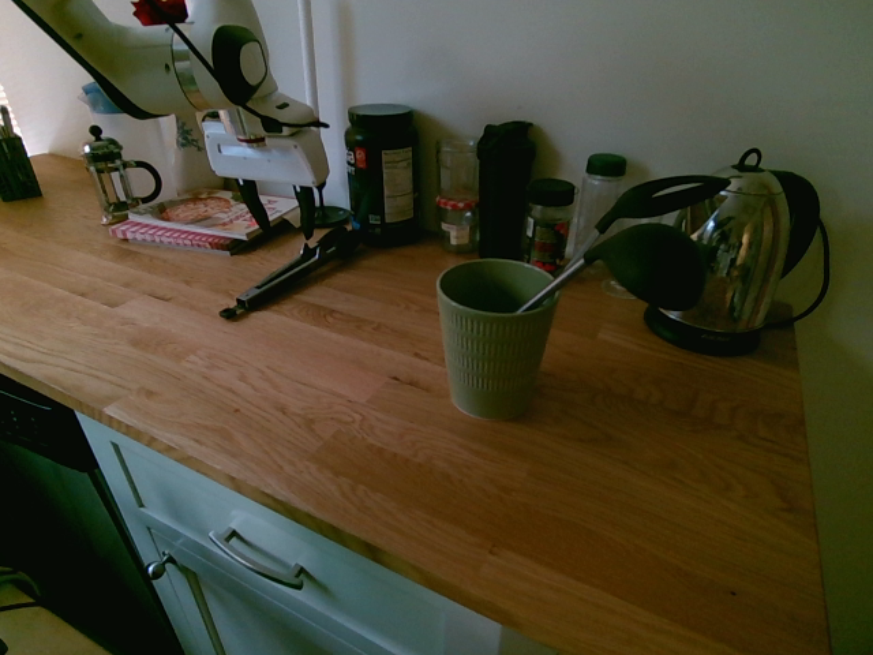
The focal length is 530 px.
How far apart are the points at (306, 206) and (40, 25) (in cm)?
37.0
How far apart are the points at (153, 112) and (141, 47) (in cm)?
7.2
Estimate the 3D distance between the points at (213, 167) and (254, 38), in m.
0.246
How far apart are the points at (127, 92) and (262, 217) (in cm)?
28.5
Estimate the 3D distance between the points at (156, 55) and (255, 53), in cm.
10.8
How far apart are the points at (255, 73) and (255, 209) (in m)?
0.253
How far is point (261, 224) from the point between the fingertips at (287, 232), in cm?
4.4
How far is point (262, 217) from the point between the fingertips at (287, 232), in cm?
4.6
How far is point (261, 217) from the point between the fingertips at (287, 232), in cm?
4.7
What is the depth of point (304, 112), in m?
0.726
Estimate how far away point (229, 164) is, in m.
0.803
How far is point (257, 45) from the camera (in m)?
0.640
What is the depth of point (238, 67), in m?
0.602
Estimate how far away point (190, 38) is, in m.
0.585
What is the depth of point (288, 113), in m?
0.713
